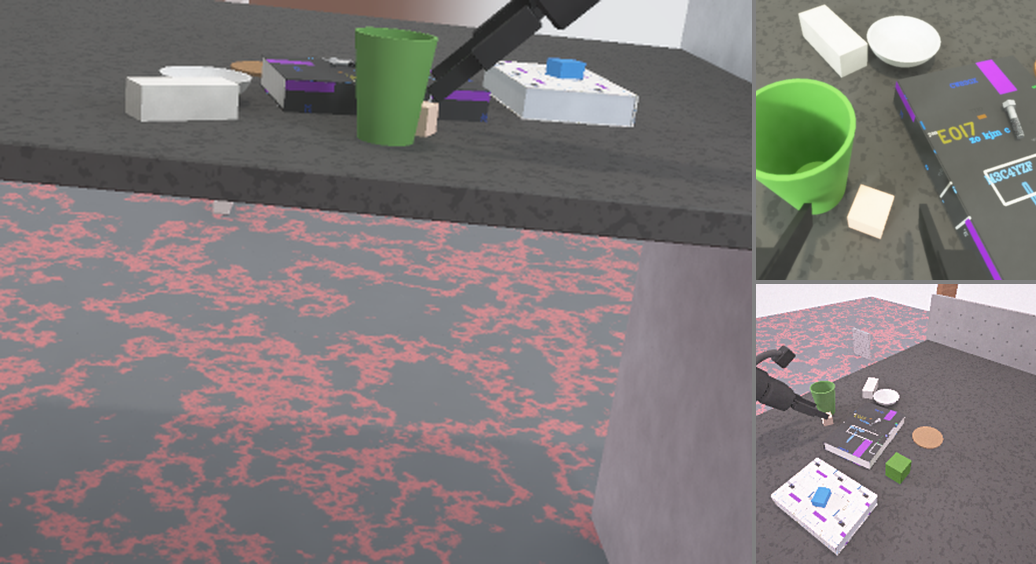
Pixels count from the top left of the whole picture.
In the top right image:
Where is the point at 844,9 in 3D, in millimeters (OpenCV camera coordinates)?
(-73, -184, 356)

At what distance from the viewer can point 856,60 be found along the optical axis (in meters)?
0.280

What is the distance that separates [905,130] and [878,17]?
0.190 metres

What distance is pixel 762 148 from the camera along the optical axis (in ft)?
0.534

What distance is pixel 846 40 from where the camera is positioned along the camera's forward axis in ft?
0.895

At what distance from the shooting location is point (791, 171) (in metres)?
0.205

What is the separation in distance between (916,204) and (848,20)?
0.869 feet

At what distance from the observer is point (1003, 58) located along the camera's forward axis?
28.1 cm

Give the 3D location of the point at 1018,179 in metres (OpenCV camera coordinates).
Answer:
(0.094, 0.030, 0.203)

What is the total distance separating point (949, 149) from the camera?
211 millimetres

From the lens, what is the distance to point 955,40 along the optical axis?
341 millimetres

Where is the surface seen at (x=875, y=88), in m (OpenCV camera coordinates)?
(-0.023, -0.057, 0.280)

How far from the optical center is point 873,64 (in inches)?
11.84

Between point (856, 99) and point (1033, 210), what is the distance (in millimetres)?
185

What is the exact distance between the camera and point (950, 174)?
0.198 meters

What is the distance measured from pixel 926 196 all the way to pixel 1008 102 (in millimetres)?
111
